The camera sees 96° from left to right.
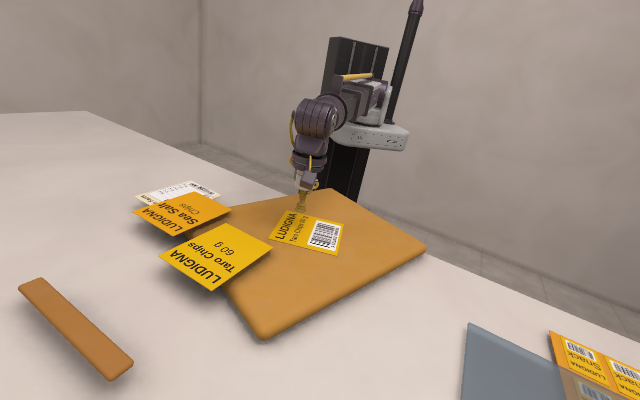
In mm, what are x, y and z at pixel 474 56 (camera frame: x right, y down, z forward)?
(1016, -944, 1896)

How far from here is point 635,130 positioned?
1638mm

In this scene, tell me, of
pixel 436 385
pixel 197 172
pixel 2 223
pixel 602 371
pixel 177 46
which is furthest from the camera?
pixel 177 46

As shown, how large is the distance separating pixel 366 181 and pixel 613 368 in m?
2.132

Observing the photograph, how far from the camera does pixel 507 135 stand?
6.355 ft

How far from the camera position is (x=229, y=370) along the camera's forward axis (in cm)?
35.1

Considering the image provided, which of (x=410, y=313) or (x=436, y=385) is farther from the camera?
(x=410, y=313)

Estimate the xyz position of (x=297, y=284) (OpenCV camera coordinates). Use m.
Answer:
(-0.037, 0.137, 0.468)

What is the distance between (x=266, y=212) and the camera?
661mm

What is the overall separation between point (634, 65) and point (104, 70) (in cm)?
353.9

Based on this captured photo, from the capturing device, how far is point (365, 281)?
20.29 inches

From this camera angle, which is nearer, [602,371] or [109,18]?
[602,371]

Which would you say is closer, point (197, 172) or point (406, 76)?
point (197, 172)

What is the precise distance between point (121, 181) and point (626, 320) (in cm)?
275.0

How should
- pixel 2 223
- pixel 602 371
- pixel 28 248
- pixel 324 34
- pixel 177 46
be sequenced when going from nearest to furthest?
pixel 602 371, pixel 28 248, pixel 2 223, pixel 324 34, pixel 177 46

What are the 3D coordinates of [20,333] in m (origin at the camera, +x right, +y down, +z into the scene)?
(-0.360, 0.161, 0.347)

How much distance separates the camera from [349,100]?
2.174 ft

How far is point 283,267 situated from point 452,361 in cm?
29.3

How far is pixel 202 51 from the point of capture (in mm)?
2996

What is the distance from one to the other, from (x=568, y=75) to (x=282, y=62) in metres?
2.070

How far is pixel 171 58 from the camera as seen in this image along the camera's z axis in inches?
108.45

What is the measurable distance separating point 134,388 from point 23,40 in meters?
2.643

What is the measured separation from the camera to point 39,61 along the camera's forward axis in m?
1.978
